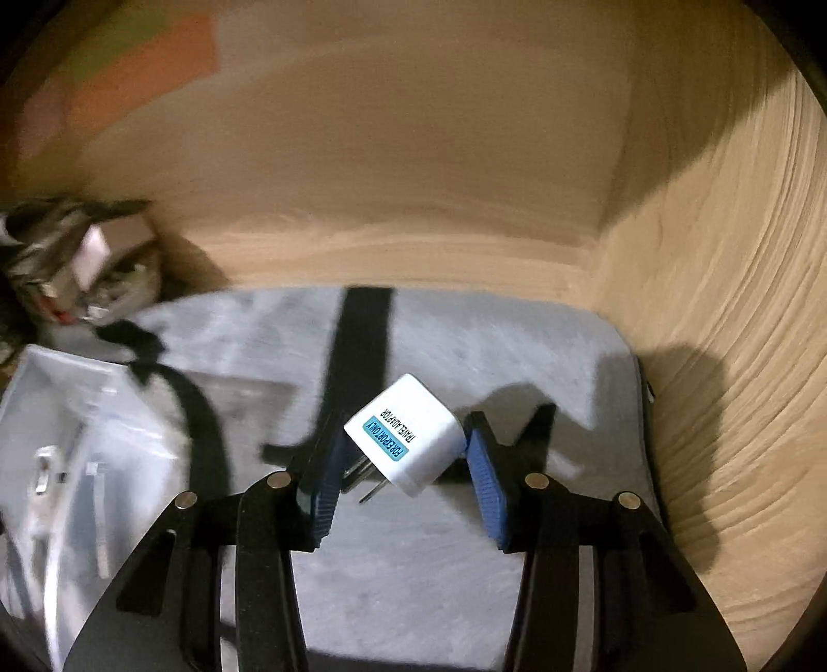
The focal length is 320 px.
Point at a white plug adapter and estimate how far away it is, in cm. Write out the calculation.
Location: (406, 432)
Edge pixels: (374, 465), (443, 404)
Apparent span = sqrt((443 - 374)^2 + (465 - 404)^2) = 92 px
Real span: about 2.9 cm
Depth = focal length * real span / apparent span = 320 * 2.9 / 92 = 10.1 cm
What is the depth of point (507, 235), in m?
0.256
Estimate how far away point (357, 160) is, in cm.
21.4
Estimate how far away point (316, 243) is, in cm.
26.9
